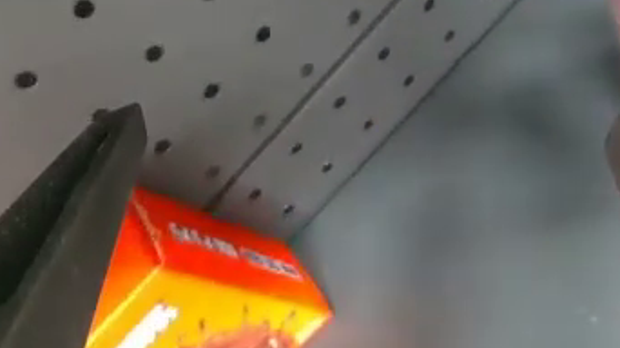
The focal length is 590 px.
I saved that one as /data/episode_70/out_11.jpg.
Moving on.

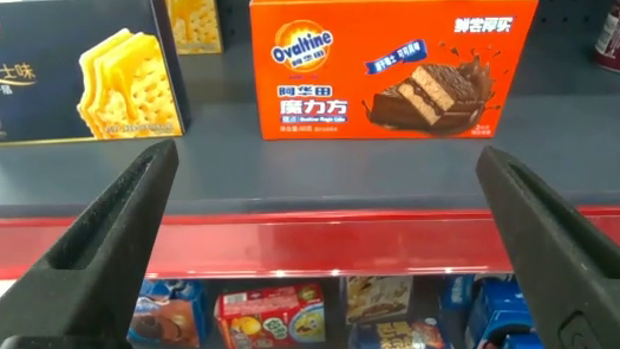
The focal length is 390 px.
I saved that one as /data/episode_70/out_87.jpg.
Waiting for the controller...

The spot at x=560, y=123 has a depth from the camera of 309 millimetres.
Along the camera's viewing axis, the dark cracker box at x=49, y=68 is 254 millimetres out.
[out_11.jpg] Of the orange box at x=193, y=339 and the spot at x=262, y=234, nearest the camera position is the orange box at x=193, y=339.
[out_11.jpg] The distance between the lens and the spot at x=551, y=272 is 206 millimetres.
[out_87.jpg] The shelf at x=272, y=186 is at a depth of 248 millimetres.
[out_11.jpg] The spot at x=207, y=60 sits 185 millimetres from the camera.
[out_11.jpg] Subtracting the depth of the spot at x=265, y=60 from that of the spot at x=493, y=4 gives 43 millimetres.
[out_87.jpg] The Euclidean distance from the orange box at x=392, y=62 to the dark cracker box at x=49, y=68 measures 232 millimetres.
